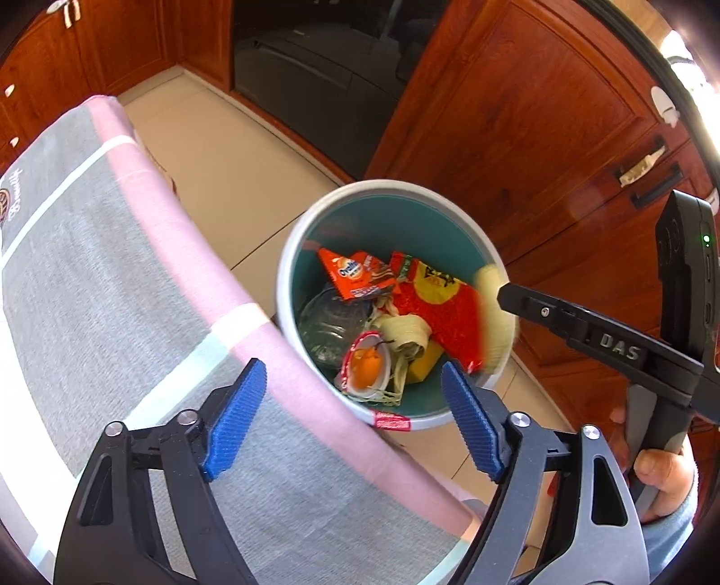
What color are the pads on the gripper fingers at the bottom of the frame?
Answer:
Blue
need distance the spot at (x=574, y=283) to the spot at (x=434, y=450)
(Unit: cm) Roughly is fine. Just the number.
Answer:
52
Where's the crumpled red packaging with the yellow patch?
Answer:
It's in the round trash bin.
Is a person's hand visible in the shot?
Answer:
Yes, a hand is holding the handle of the black device on the right.
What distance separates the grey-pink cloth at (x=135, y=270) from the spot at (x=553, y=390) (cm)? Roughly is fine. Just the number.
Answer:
95
